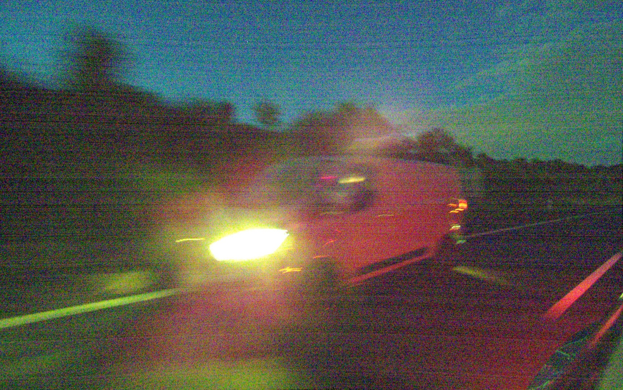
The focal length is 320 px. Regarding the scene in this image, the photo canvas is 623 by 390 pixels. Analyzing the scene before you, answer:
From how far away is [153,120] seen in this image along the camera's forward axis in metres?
15.4

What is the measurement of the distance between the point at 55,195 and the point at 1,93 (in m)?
8.88

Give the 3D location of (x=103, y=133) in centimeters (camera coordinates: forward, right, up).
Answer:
(1448, -917, 249)

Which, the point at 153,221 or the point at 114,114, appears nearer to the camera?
the point at 153,221

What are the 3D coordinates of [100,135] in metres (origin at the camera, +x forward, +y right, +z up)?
(14.43, -9.27, 2.39)

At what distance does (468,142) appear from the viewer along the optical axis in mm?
59768

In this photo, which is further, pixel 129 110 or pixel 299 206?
pixel 129 110

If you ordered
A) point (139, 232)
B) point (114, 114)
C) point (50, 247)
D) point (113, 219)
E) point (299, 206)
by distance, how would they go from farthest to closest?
1. point (114, 114)
2. point (113, 219)
3. point (139, 232)
4. point (50, 247)
5. point (299, 206)

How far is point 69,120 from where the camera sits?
14701 millimetres

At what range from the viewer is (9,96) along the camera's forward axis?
608 inches

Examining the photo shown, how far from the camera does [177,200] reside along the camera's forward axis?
1352 cm

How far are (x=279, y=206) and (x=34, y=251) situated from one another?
6.44 metres

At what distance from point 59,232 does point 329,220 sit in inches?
346

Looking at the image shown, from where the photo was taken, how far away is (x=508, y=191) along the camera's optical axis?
3812cm

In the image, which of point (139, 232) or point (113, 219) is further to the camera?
point (113, 219)

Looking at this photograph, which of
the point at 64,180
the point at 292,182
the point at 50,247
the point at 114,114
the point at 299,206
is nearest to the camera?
the point at 299,206

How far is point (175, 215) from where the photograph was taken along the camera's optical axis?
1214 centimetres

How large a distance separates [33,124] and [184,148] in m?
5.76

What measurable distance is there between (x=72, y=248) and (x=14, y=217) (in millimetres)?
2880

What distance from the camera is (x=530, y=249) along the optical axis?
857 centimetres

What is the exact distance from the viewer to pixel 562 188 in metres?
54.7

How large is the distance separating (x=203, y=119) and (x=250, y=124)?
14479 mm

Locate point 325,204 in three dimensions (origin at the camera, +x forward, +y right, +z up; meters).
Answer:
(3.88, 0.22, -0.15)
